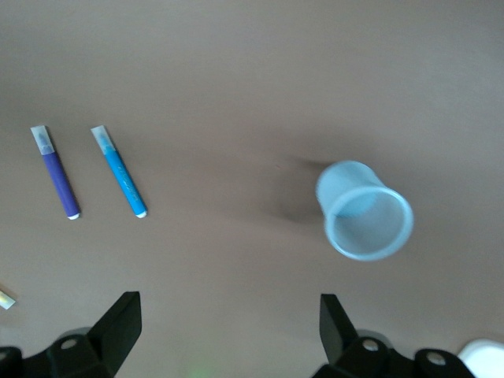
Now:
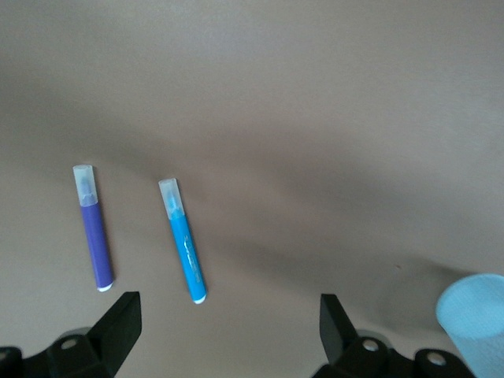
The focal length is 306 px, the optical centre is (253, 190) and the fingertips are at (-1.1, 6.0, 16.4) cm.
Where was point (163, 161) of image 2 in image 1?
[92, 113]
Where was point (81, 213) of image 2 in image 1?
[43, 160]
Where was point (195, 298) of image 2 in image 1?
[138, 213]
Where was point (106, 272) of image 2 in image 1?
[72, 204]
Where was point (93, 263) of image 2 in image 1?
[60, 199]
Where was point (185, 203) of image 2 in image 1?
[114, 141]
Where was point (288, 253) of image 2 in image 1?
[196, 167]
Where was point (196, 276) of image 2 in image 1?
[134, 196]
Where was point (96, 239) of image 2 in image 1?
[59, 180]
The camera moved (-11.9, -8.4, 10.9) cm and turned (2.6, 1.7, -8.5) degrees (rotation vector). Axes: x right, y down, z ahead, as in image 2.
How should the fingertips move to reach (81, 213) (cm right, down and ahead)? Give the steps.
In image 1: (43, 160)
Lens distortion: small
With the camera's turn undone = (43, 160) rotated by (-2.6, -1.7, 8.5) degrees = (37, 142)
Shift in y = 142 - 213 = -71 px
Pixels from centre = 142 - 190 = -48 px
Depth = (focal length * move down - pixels from centre * move ahead) / shift = (306 * (-8.4) - (-48) * 10.9) / (-71) = (-2570.4 - (-523.2)) / (-71) = -2047.2 / (-71) = 28.8 cm
Right of the camera: about -16.4 cm
Down from the camera: about 2.2 cm
Offset = (right, down, depth) - fingertips = (-16.4, 2.2, 28.8) - (-1.1, 6.0, 16.4) = (-15.3, -3.8, 12.4) cm
Would the fingertips close on that exact spot? no
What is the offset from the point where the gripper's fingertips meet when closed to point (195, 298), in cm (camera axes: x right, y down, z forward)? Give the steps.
In image 1: (138, 213)
Lens distortion: small
With the camera's turn undone = (138, 213) rotated by (-2.6, -1.7, 8.5) degrees = (124, 209)
Shift in y = 209 - 298 = -89 px
Pixels from centre = 209 - 190 = 19 px
Depth = (focal length * move down - pixels from centre * move ahead) / shift = (306 * (-8.4) - 19 * 10.9) / (-89) = (-2570.4 - 207.1) / (-89) = -2777.5 / (-89) = 31.2 cm
Right of the camera = (x - centre x) * depth / focal length = (195 - 253) * 31.2 / 306 = -5.9 cm
Down from the camera = (y - centre y) * depth / focal length = (298 - 190) * 31.2 / 306 = 11.0 cm
Offset = (right, down, depth) - fingertips = (-5.9, 11.0, 31.2) - (-1.1, 6.0, 16.4) = (-4.8, 5.0, 14.8) cm
Would the fingertips close on that exact spot? no
